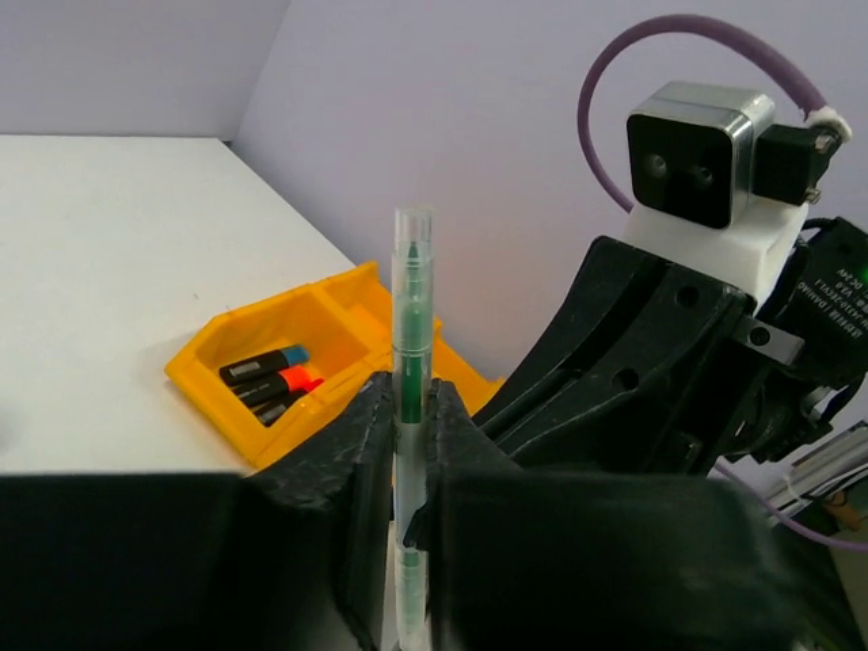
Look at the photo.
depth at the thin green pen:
11 centimeters
